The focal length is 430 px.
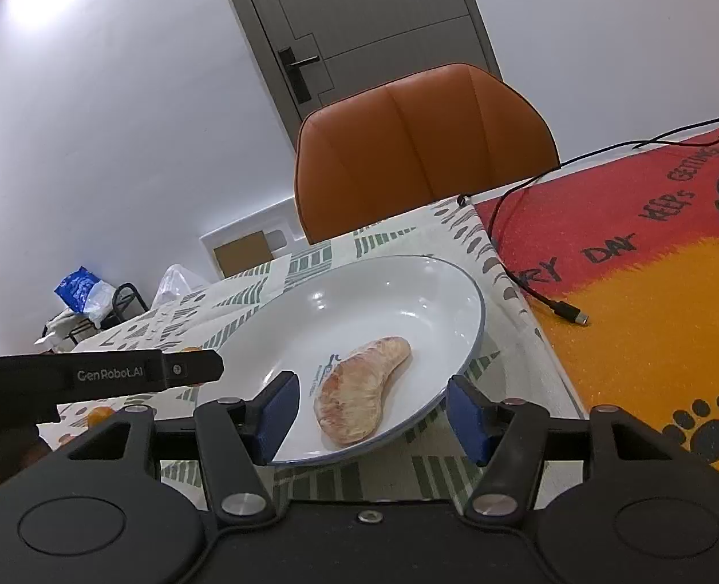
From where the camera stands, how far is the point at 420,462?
0.713 ft

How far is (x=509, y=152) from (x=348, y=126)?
0.296 meters

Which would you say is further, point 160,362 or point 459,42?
point 459,42

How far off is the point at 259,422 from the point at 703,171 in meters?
0.509

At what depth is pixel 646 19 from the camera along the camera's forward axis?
0.564 m

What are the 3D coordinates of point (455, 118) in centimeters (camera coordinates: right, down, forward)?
(17.7, -32.1, 73.2)

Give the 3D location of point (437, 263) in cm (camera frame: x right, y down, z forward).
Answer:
(5.8, -2.1, 31.4)

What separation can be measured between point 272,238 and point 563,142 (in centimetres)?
120.4

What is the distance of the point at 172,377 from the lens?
0.575 ft

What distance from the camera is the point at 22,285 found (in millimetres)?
1878

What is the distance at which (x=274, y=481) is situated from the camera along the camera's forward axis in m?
0.241

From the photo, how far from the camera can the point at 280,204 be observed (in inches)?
67.79

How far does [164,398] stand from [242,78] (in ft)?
4.942

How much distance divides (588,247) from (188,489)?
1.204 ft

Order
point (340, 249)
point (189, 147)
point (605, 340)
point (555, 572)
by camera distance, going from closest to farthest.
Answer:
point (555, 572)
point (605, 340)
point (340, 249)
point (189, 147)

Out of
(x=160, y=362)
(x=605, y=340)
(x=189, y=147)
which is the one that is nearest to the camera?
(x=160, y=362)

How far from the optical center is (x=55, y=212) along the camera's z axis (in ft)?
5.616

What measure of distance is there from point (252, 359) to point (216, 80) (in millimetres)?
1550

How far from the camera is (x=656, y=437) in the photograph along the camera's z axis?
6.9 centimetres

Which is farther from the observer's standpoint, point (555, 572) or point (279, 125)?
point (279, 125)

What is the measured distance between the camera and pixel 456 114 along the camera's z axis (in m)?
0.729

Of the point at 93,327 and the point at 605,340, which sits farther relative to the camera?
the point at 93,327

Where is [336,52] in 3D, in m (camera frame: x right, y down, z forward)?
(-0.092, -0.920, 1.464)
